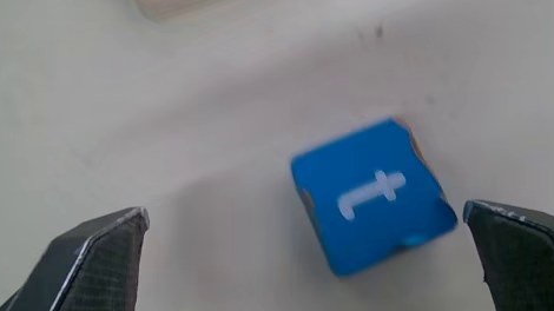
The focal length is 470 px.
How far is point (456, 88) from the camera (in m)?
0.123
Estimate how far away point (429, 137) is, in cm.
12.0
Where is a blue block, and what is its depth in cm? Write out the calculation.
Pixel: (374, 199)
Edges: (313, 220), (429, 170)
Size in pixels = sqrt((429 - 313)**2 + (220 - 170)**2) = 126 px
Physical size ~ 2.9 cm
Depth = focal length * physical size / size in pixels = 470 * 2.9 / 126 = 10.8 cm
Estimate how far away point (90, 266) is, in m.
0.071
